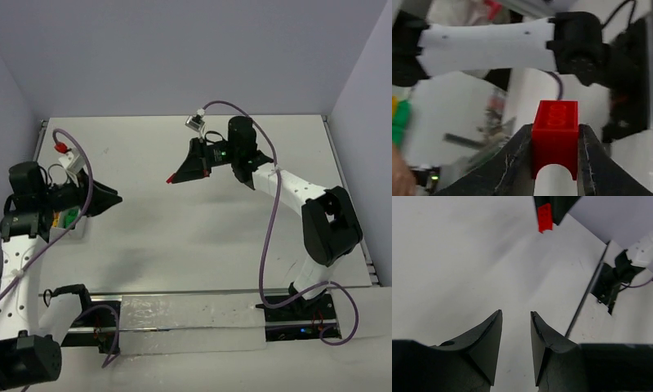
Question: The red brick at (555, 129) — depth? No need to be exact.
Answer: Approximately 128 mm

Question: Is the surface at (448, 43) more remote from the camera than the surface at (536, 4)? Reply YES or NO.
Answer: NO

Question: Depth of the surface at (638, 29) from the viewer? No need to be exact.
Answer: Approximately 586 mm

